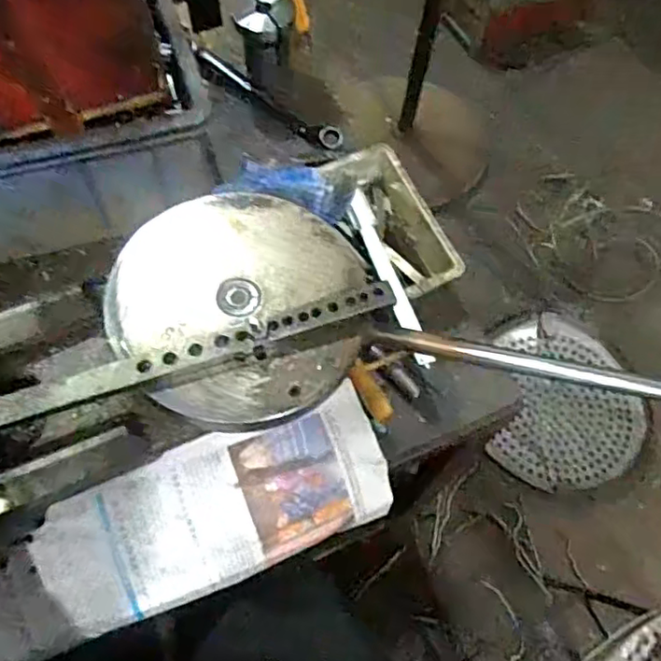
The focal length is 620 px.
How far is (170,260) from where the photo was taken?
0.478 m

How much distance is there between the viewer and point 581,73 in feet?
5.826

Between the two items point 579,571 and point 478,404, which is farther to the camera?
point 478,404

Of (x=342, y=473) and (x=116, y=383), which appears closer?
(x=116, y=383)

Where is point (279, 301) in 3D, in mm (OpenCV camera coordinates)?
(-38, -22, 471)

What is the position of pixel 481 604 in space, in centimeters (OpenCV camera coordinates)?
(29.2, 53.1, 121.0)

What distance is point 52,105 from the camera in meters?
0.512

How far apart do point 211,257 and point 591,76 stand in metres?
1.680

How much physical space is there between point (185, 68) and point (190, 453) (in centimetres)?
35.4

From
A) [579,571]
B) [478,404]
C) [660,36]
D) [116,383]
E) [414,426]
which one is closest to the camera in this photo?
[116,383]

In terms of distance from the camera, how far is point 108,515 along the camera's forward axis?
49.0cm

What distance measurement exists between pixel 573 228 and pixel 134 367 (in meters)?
1.369

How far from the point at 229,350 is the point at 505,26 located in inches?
64.60

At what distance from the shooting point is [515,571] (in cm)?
121.8

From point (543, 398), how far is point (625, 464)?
0.208m

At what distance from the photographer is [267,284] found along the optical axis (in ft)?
1.565

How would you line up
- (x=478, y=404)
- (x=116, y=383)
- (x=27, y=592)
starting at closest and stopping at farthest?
(x=116, y=383), (x=27, y=592), (x=478, y=404)

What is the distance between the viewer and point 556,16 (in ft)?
5.604

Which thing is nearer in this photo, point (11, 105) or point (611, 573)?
point (11, 105)

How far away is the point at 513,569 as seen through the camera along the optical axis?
1.219 meters

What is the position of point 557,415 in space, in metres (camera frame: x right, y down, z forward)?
(0.495, 0.186, 1.360)

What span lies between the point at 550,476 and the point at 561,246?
0.574m

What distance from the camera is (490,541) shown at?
124.7cm
